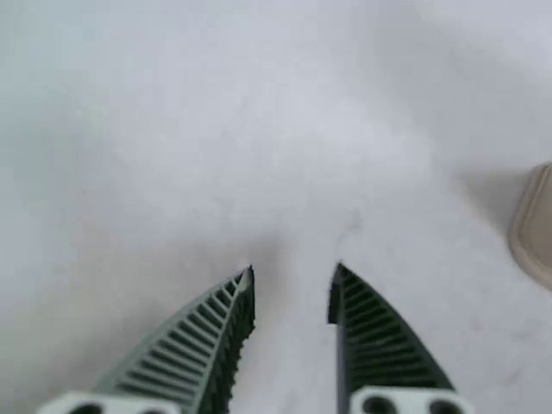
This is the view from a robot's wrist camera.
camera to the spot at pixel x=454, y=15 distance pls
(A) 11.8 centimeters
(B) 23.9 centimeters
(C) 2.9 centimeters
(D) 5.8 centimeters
B
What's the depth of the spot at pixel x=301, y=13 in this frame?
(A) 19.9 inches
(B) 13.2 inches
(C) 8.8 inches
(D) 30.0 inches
C
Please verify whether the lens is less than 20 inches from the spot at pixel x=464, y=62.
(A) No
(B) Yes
B
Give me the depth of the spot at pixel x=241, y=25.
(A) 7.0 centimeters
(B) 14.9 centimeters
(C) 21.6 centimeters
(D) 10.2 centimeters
C
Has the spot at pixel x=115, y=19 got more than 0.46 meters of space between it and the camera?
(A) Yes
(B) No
B
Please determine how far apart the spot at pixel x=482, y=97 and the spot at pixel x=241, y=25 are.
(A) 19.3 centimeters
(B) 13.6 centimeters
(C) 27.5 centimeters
B
